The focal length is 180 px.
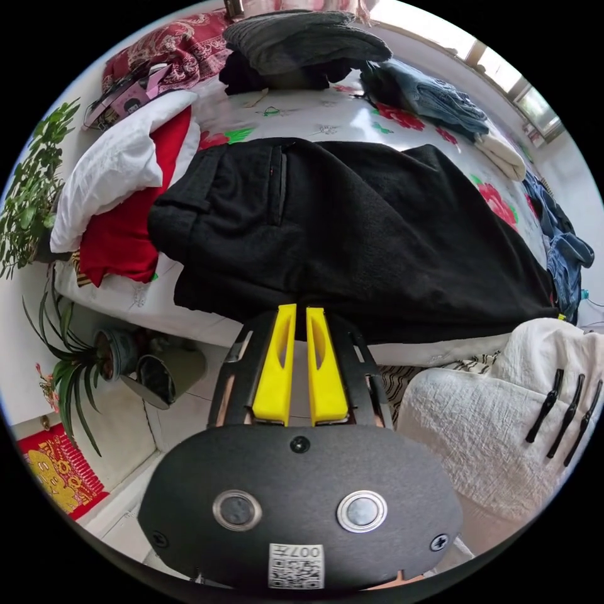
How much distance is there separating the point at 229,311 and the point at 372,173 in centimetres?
29.7

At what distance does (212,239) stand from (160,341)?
48.13 inches

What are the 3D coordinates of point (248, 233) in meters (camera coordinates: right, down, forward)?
(-0.063, -0.084, 0.187)

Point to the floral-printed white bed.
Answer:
(326, 119)

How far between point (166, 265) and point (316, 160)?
0.291 metres

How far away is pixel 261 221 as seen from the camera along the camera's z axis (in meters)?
0.193

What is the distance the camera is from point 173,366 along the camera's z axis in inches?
31.93

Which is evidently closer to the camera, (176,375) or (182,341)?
(176,375)

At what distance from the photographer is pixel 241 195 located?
0.191 m

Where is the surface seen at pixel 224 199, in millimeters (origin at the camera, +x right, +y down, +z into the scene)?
(-98, -132, 181)

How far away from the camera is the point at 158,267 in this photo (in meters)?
0.238

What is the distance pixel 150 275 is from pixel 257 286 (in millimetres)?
212

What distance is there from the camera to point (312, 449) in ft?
0.146

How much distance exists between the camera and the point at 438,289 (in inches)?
7.53

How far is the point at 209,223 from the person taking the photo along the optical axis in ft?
0.545

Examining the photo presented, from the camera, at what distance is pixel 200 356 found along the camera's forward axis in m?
1.109

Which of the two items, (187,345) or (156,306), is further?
(187,345)

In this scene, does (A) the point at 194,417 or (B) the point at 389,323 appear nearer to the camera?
(B) the point at 389,323
